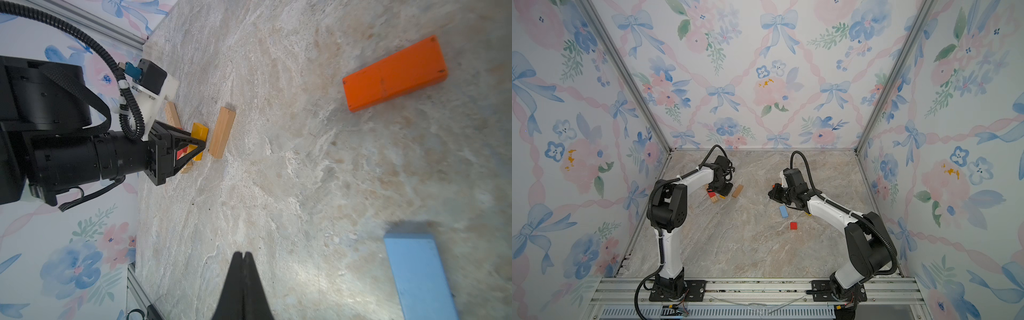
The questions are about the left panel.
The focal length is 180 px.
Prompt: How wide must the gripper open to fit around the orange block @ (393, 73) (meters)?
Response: It's about 0.032 meters across.

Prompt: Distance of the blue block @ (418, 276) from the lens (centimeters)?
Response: Maybe 13.0 centimeters.

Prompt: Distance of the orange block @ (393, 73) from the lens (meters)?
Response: The camera is 0.143 meters from the orange block @ (393, 73).

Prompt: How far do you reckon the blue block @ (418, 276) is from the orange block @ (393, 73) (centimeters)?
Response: It comes to 14.4 centimeters.

